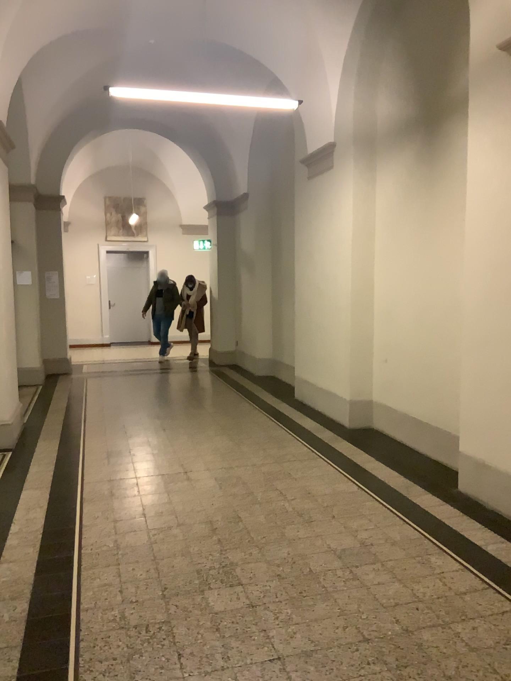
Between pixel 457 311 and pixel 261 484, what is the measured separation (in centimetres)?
200

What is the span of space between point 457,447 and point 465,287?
121 cm

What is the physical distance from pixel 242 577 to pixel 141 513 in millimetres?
1058

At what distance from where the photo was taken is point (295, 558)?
318 centimetres

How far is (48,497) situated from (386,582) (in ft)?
7.93

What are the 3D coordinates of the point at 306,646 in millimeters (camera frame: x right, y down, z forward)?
(221, 1341, 2428)

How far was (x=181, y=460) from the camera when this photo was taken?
190 inches

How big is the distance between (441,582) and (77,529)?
2165 mm

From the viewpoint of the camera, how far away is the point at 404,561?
313 centimetres

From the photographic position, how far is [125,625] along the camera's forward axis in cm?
258

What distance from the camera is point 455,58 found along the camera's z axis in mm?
4668

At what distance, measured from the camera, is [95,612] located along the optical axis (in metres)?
2.68

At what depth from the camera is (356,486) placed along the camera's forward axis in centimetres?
426

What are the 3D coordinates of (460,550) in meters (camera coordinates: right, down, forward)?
(1.18, 1.25, 3.26)

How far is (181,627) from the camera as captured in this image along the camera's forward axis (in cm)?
256

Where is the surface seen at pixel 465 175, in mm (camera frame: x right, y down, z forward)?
(1495, -1114, 4016)

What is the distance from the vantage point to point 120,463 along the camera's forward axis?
186 inches
